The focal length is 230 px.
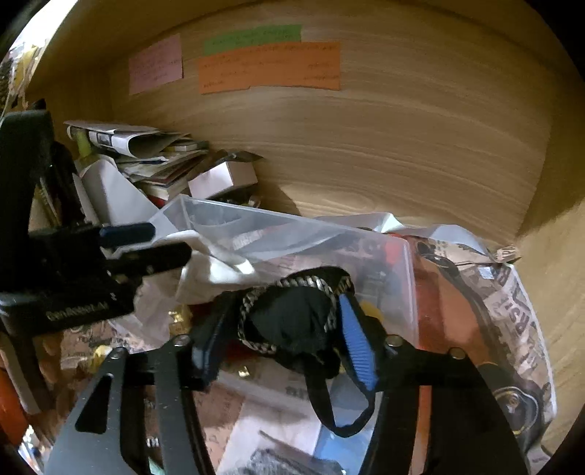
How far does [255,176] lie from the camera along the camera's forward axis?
0.329 metres

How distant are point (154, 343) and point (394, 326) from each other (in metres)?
0.225

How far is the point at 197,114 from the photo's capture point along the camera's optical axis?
29.6 centimetres

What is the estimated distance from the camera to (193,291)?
19.2cm

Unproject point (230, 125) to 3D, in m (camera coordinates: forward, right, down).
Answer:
(0.295, -0.084, -0.173)

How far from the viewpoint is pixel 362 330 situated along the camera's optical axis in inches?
3.29

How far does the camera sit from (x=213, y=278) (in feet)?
0.659

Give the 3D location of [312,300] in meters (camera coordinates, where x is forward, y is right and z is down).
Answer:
(0.110, 0.012, 0.029)

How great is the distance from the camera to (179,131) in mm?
324

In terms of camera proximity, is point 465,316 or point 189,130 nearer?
point 465,316

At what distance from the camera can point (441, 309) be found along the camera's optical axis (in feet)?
0.693

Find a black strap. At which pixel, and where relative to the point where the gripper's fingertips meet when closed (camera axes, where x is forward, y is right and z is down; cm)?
(328,409), offset (-3.5, 2.1, 5.2)

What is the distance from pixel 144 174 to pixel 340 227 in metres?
0.242

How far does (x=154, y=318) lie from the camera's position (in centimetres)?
20.8

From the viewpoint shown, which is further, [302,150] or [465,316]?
[302,150]

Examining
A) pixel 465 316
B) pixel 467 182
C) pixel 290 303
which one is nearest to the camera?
pixel 290 303

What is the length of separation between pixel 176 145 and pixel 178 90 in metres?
0.104

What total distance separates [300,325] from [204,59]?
357 mm
